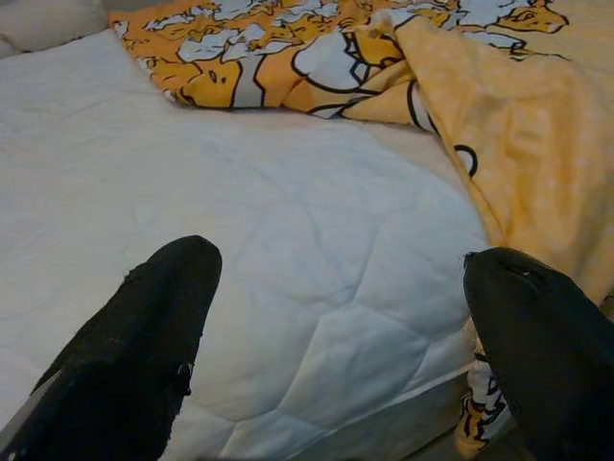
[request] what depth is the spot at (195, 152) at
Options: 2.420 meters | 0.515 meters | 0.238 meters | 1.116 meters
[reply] 0.515 meters
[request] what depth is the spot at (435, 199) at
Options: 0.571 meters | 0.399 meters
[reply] 0.399 meters
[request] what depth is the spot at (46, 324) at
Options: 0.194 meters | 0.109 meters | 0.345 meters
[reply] 0.345 meters
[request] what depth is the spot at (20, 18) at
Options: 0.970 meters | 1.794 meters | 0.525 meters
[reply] 0.970 meters
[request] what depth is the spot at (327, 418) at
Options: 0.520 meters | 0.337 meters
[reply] 0.337 meters
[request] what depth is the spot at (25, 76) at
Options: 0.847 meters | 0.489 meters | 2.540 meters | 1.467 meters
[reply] 0.847 meters
